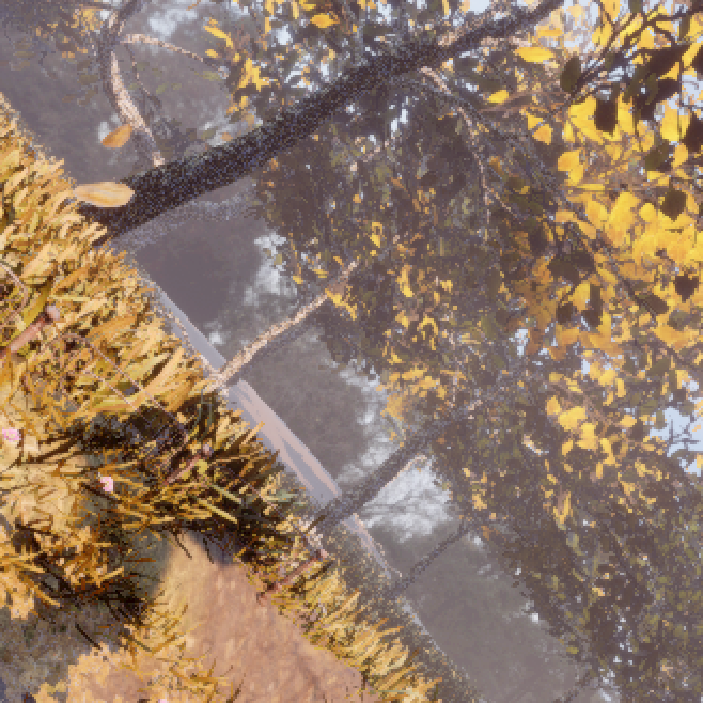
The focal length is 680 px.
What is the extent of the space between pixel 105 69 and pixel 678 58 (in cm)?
4356

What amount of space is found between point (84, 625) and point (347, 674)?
14.0 feet

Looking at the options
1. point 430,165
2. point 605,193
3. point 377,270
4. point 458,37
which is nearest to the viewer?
point 605,193

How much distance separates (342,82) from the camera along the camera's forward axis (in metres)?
20.4

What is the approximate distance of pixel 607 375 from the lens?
115ft

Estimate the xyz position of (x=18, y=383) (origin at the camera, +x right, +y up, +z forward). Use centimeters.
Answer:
(-305, -35, 654)

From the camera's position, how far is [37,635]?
543 cm

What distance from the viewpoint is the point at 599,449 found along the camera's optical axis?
139ft

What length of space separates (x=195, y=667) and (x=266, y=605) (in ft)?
4.49

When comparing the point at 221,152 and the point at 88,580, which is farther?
the point at 221,152

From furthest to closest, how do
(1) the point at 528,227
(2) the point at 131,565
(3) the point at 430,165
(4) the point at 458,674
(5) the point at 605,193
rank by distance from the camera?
(4) the point at 458,674
(3) the point at 430,165
(1) the point at 528,227
(5) the point at 605,193
(2) the point at 131,565

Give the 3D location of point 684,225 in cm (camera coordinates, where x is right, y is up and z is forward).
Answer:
(898, 326, 1864)

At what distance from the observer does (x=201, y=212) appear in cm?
5329

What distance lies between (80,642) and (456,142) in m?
25.1

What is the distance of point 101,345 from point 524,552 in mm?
30177

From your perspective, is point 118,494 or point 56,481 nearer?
point 56,481

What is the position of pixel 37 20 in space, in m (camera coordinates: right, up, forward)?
(-26.99, 27.90, 67.25)

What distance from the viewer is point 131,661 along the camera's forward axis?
6244mm

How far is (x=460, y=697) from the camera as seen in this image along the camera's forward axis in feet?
123

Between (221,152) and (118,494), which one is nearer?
(118,494)

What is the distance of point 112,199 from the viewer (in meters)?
6.24

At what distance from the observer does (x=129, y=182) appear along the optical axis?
60.9ft

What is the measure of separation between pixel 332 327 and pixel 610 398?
2079 cm
